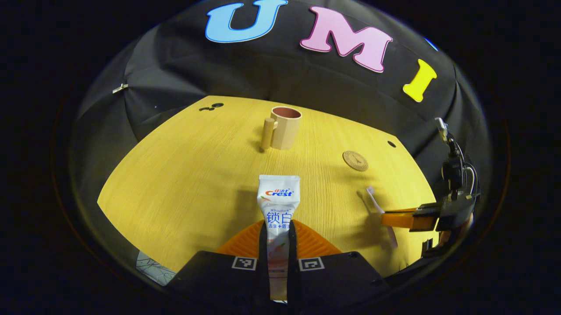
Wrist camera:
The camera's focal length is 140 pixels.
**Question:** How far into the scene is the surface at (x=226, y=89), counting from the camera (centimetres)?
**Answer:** 54.1

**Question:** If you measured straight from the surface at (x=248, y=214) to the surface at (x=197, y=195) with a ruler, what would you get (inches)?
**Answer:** 4.1

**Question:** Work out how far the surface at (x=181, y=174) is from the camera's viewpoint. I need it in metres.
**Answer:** 0.241

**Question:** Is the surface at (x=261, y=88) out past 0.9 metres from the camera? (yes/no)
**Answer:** No.

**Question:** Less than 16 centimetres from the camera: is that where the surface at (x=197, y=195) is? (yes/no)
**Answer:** No.

